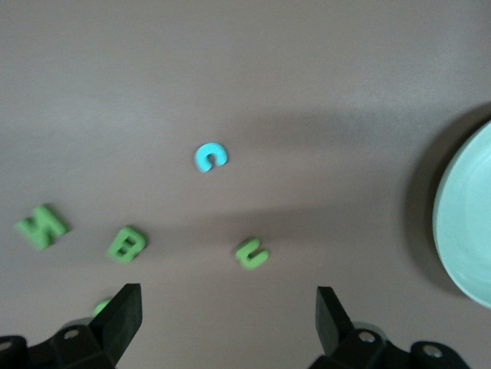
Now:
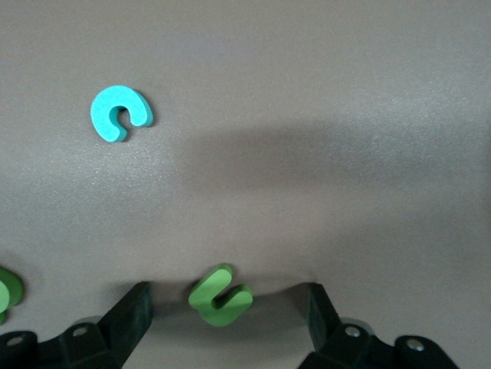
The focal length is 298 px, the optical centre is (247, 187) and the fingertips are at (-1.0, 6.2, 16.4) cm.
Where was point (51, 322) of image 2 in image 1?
[158, 260]
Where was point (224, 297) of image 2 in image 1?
[253, 255]
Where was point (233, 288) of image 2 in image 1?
[258, 251]
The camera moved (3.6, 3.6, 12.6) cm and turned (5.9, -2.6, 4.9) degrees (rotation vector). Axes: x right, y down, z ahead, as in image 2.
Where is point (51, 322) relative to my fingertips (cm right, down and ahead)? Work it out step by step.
In image 1: (158, 260)
Lens distortion: small
Corrected for the turn = (158, 260) rotated by (-5.9, 2.6, -4.9) degrees = (178, 299)
Disparity in x = 178 − 51 = 127 px
Pixels from centre = 178 − 247 = -69 px
Depth = (focal length × move right − pixels from centre × move ahead) / disparity = (298 × 3.6 − (-69) × 12.6) / 127 = (1072.8 − (-869.4)) / 127 = 1942.2 / 127 = 15.3 cm
Right of the camera ≈ -10.2 cm
Down from the camera ≈ 7.0 cm
From the fingertips = (right, down, depth) − fingertips = (-10.2, 7.0, 15.3) − (-1.0, 6.2, 16.4) = (-9.2, 0.8, -1.1) cm
Would closing now pinch that exact spot? no
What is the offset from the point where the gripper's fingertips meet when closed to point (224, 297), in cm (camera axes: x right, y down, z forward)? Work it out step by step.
In image 1: (253, 255)
Lens distortion: small
Corrected for the turn = (253, 255) rotated by (-5.9, 2.6, -4.9) degrees = (274, 287)
Disparity in x = 274 − 224 = 50 px
Pixels from centre = 274 − 247 = 27 px
Depth = (focal length × move right − pixels from centre × move ahead) / disparity = (298 × 3.6 − 27 × 12.6) / 50 = (1072.8 − 340.2) / 50 = 732.6 / 50 = 14.7 cm
Right of the camera = (x − centre x) × depth / focal length = (224 − 247) × 14.7 / 298 = -1.1 cm
Down from the camera = (y − centre y) × depth / focal length = (297 − 187) × 14.7 / 298 = 5.4 cm
From the fingertips = (right, down, depth) − fingertips = (-1.1, 5.4, 14.7) − (-1.0, 6.2, 16.4) = (-0.1, -0.8, -1.7) cm
Would closing now pinch that exact spot? maybe
